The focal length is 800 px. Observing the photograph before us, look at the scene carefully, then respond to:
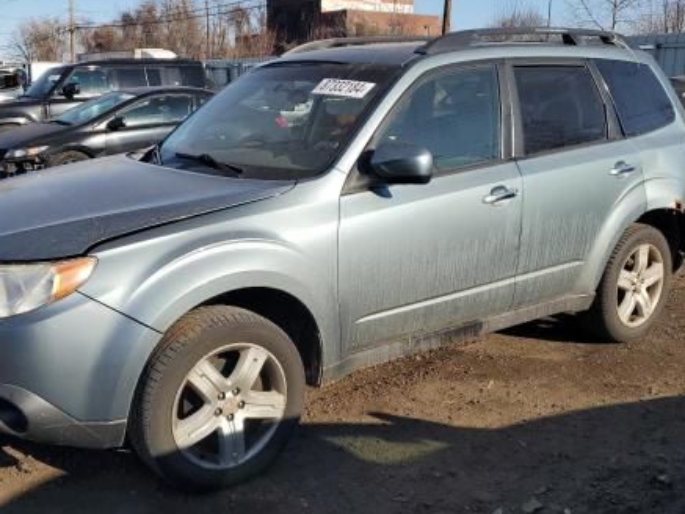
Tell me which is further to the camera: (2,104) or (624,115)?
(2,104)

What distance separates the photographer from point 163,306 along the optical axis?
117 inches

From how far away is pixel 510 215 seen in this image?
13.6 ft

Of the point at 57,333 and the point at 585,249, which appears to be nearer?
the point at 57,333

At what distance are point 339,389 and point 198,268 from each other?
5.20ft

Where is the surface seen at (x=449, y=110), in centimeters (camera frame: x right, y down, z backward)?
(53, -74, -406)

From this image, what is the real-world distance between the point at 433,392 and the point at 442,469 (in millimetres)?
835

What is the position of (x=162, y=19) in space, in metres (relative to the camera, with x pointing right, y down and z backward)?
(-13.48, -17.75, -59.08)

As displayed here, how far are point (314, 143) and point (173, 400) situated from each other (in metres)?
1.45

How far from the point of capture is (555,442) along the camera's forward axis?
12.7ft

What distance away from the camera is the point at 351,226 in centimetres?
355

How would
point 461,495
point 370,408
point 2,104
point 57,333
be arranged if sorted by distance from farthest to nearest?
point 2,104
point 370,408
point 461,495
point 57,333

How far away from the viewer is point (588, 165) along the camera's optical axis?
455cm

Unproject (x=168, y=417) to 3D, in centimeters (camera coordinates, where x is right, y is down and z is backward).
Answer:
(-68, 62, -306)

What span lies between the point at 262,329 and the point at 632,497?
66.3 inches

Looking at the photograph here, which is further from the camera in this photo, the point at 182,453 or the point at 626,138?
the point at 626,138

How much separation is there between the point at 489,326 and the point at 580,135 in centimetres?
126

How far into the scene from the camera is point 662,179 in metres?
4.98

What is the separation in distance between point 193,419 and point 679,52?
21.1m

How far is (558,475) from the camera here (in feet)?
11.7

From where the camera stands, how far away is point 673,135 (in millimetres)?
5176

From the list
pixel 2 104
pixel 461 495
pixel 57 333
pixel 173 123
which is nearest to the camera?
pixel 57 333

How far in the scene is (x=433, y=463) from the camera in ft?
11.9
